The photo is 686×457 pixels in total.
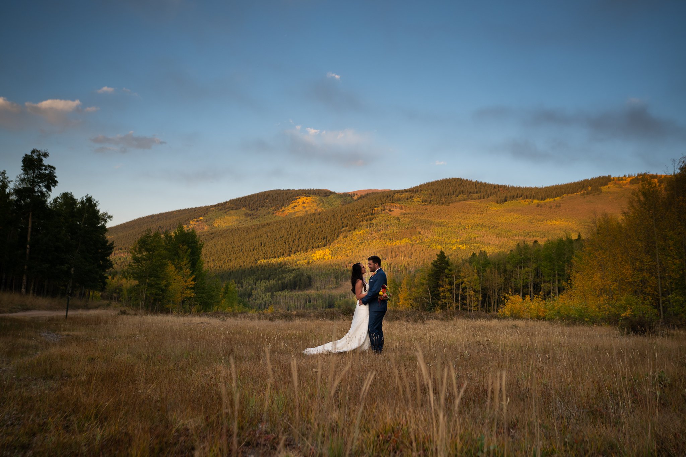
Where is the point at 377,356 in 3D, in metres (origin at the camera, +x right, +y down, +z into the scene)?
(0.73, 2.70, 6.95)

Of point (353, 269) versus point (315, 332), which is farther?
point (315, 332)

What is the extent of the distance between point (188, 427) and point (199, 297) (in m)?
48.6

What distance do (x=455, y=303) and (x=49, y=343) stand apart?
66628 mm

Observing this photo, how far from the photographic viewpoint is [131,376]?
5.05m

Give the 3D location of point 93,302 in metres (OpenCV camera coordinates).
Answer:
(-29.32, 8.72, 38.91)

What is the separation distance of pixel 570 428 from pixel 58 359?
8.67 m

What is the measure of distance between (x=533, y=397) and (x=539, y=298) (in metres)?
43.7

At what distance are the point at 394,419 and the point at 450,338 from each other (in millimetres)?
8085

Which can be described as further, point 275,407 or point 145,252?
point 145,252

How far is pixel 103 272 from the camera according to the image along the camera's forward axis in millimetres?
41812

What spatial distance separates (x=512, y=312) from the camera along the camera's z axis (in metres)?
42.6

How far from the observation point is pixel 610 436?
3080 mm

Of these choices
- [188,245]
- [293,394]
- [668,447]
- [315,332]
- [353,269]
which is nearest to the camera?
[668,447]

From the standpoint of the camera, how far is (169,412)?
349 cm

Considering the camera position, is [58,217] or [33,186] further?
[58,217]

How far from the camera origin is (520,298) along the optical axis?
47.8 m

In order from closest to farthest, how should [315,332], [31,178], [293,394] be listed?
[293,394] < [315,332] < [31,178]

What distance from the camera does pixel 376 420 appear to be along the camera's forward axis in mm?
3322

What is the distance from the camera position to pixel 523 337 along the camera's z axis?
11.5 m

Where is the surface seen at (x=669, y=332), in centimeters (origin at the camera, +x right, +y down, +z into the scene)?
(1262, 402, 1280)

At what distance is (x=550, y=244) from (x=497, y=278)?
1285cm

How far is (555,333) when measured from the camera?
513 inches
